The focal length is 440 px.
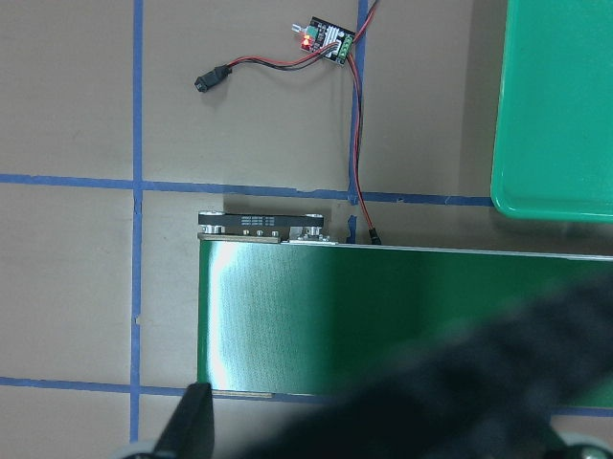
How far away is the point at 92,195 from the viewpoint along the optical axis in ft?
1.636

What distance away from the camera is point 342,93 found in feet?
1.582

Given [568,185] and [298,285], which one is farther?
[568,185]

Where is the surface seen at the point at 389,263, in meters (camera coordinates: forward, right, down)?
(0.429, 0.077, 0.031)

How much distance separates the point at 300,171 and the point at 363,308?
165 millimetres

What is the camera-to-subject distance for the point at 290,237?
0.454 m

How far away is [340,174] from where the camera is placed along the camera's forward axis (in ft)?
1.613

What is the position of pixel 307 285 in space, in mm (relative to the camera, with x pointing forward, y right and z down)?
(433, -1, 53)

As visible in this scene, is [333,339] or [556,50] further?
[556,50]

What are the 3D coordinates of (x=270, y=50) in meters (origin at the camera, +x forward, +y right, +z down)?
(0.478, -0.041, -0.195)

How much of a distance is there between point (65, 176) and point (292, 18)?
30.5 cm

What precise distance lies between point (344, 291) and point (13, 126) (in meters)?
0.407

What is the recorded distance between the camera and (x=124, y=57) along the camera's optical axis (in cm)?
48.1

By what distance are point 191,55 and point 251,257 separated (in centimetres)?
23.3

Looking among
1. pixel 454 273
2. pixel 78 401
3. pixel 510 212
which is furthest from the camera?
pixel 78 401

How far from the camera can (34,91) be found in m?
0.487

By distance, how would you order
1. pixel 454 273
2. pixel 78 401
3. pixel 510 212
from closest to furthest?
1. pixel 454 273
2. pixel 510 212
3. pixel 78 401

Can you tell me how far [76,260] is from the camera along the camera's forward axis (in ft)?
1.663

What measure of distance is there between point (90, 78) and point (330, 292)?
349 mm

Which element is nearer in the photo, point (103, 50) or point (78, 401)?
point (103, 50)

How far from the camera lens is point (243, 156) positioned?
49.1 centimetres

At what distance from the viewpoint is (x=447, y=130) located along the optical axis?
0.485 metres

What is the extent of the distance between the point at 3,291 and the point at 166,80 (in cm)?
30.8
